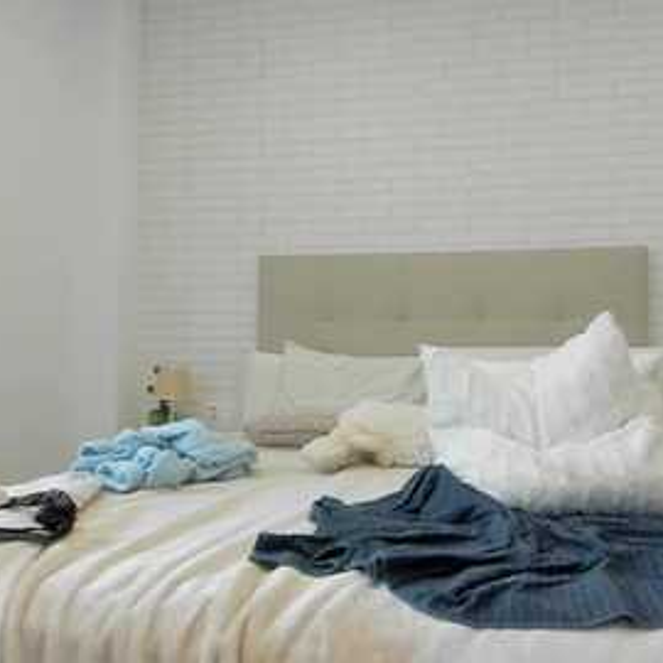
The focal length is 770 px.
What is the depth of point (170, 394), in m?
3.449
